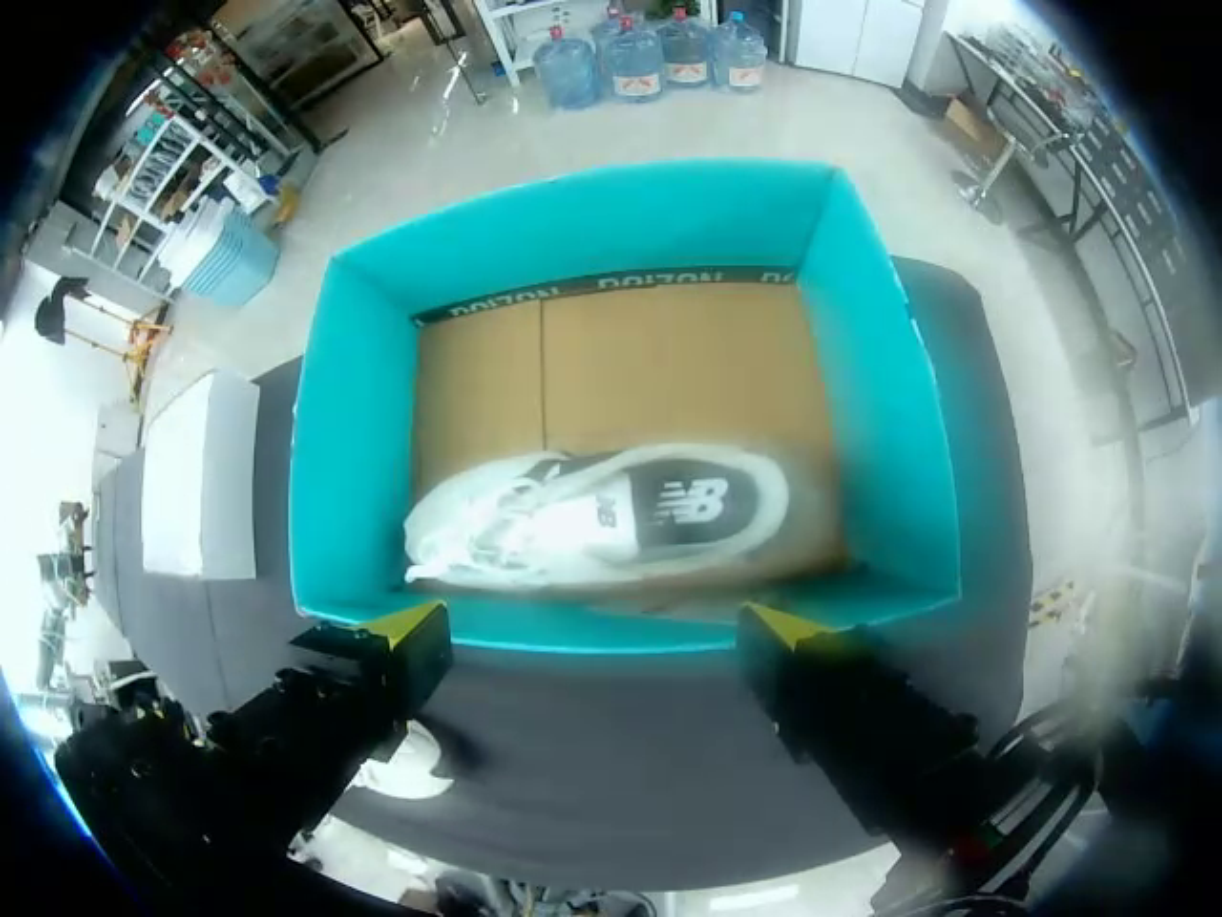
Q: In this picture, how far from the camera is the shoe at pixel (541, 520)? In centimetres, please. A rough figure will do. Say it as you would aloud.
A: twenty-four centimetres
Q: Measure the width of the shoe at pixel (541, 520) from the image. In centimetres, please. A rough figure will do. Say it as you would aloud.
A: eight centimetres
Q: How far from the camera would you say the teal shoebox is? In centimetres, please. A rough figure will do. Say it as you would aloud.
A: twenty-five centimetres
